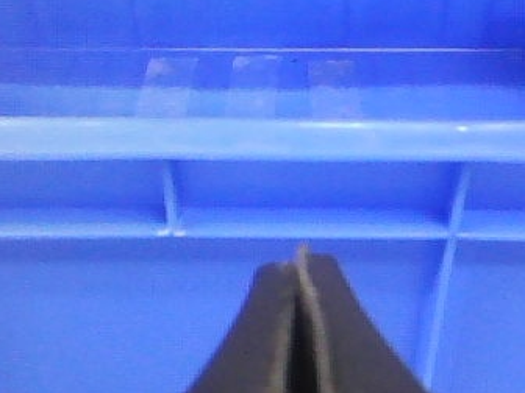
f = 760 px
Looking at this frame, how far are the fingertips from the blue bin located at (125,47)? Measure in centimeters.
38.3
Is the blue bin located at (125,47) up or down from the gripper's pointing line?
down
